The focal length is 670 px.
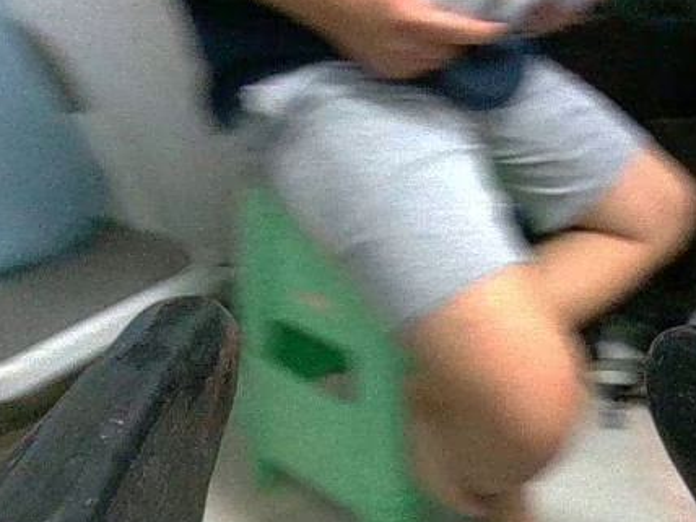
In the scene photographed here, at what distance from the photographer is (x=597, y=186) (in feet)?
2.57

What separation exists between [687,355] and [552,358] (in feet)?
1.50

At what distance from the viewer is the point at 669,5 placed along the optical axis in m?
0.96

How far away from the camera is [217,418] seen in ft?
0.31

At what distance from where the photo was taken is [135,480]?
66 mm

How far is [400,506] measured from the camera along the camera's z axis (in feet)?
2.71

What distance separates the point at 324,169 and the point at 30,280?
0.55m

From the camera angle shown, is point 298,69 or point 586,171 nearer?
point 298,69

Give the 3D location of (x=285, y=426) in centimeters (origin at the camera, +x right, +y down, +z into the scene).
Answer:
(-8.7, 23.5, 93.5)

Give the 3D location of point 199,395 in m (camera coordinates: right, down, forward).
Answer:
(-0.018, 0.017, 0.083)

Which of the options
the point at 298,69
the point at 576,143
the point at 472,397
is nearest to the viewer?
the point at 472,397

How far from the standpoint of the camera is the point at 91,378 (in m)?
0.07

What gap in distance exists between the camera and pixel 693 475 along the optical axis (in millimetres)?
86

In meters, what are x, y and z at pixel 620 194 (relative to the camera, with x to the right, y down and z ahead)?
(0.330, -0.081, 0.784)

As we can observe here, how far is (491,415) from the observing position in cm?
52.7

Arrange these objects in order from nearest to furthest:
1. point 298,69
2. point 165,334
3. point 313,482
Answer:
point 165,334, point 298,69, point 313,482

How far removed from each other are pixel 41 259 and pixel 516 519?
0.75 metres

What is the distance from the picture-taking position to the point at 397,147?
24.09 inches

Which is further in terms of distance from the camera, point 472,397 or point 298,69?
point 298,69

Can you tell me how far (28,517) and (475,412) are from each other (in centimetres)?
50.8

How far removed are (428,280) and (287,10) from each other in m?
0.26

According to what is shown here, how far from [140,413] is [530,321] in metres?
0.50

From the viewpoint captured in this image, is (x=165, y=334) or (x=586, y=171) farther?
(x=586, y=171)
